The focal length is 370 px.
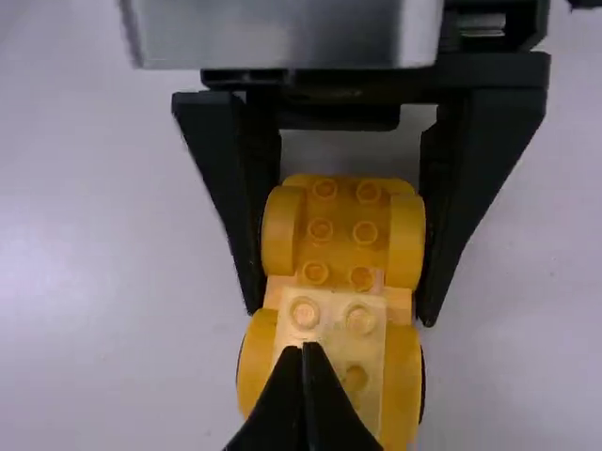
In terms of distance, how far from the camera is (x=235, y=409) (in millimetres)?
139

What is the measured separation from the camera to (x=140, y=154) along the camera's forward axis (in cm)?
18.8

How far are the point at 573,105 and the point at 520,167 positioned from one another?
0.041 metres

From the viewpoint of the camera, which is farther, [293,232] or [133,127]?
[133,127]

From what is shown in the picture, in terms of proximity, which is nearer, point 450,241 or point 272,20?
point 272,20

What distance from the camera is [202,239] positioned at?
0.545 ft

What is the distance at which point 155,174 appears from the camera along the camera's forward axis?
18.2 cm

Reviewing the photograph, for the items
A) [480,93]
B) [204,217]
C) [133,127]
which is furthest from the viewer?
[133,127]

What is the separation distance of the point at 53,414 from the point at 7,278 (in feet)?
0.227

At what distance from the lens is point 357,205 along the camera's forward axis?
0.126 metres

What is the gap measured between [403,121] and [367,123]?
0.041m

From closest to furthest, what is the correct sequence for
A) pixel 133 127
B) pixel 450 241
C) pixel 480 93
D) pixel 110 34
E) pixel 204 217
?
pixel 480 93 → pixel 450 241 → pixel 204 217 → pixel 133 127 → pixel 110 34

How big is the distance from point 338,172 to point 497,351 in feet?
0.316

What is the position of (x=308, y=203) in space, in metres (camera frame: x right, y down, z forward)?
(0.002, -0.009, 0.128)

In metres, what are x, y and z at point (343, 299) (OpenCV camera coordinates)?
(0.012, 0.020, 0.108)

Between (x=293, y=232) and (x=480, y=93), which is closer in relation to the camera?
(x=480, y=93)

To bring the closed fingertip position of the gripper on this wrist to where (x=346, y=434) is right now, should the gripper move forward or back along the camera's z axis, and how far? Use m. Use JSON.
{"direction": "back", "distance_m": 0.040}

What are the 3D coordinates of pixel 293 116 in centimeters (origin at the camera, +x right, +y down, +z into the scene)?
(-0.4, -4.4, 14.2)

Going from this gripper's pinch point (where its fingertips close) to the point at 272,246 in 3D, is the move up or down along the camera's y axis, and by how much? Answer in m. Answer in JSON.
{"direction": "up", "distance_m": 0.029}

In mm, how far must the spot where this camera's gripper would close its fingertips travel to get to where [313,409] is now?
33

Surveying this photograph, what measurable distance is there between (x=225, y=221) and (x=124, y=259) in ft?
0.245

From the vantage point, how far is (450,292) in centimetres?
14.4

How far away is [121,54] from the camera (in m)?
0.216

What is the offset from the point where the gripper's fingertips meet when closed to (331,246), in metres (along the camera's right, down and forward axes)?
(0.009, -0.029, 0.029)

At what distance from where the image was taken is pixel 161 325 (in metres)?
0.154

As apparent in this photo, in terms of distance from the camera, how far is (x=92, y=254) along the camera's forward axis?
0.561 ft
